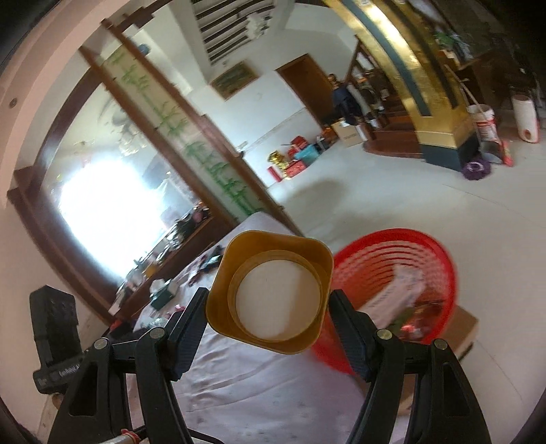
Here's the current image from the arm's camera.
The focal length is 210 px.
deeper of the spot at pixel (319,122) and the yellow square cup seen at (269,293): the spot at pixel (319,122)
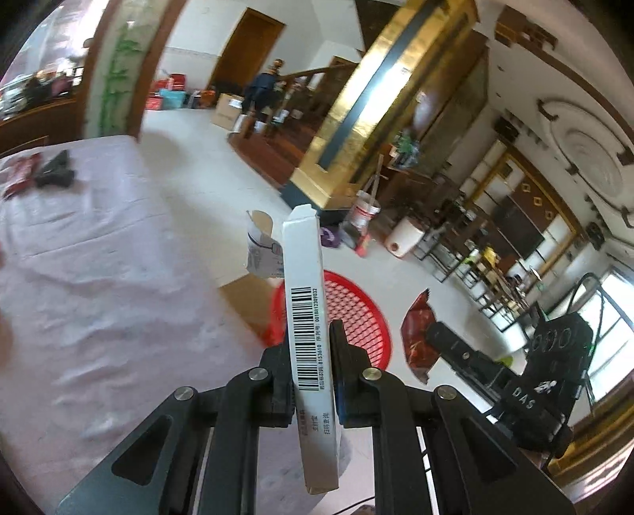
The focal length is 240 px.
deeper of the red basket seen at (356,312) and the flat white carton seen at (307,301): the red basket
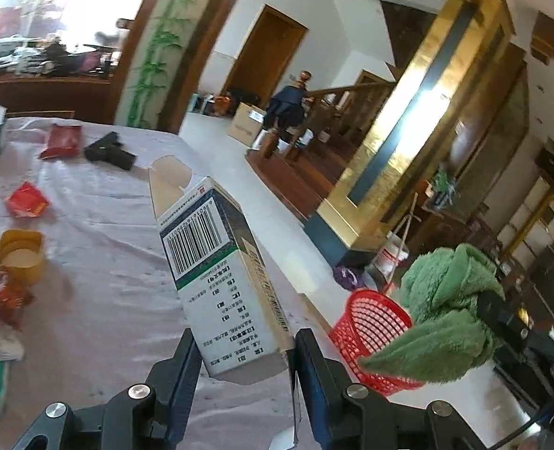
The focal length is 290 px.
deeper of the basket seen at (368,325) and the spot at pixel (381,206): the spot at pixel (381,206)
